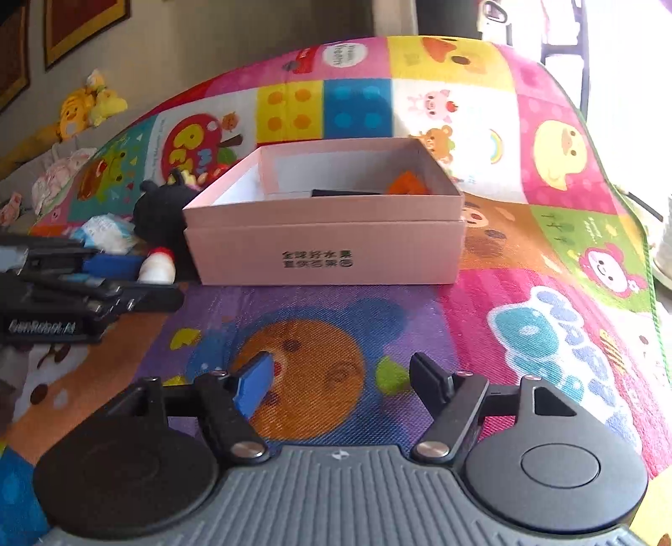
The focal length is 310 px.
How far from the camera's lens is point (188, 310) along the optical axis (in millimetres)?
221

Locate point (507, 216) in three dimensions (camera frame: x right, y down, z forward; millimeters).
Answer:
(220, -90, 366)

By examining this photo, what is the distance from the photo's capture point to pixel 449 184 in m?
0.214

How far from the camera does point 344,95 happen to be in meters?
0.399

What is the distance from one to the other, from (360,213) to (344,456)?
0.167 meters

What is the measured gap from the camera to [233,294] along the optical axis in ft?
0.766

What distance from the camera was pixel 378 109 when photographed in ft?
1.314

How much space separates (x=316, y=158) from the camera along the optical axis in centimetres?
36.6

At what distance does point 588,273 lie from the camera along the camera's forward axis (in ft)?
1.002

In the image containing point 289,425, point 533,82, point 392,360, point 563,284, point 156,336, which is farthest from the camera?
point 533,82

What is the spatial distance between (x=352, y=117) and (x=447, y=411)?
430 millimetres

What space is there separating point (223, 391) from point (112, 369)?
0.159 metres

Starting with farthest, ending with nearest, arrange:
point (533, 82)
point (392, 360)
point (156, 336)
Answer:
point (533, 82) → point (156, 336) → point (392, 360)

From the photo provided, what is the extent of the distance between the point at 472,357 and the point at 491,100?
0.417 m

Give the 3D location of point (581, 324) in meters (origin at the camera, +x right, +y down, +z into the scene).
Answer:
(0.183, 0.031, 0.185)

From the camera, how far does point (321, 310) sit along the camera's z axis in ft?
0.702

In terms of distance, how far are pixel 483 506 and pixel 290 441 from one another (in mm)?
116

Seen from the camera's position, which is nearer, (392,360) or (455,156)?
(392,360)

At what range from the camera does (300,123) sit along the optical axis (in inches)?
16.18

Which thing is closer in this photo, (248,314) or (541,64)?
(248,314)

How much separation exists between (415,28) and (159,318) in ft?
2.448

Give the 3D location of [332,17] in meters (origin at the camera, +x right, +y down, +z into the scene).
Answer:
(-0.033, -1.054, 0.908)

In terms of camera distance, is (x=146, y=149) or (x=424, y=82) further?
(x=146, y=149)
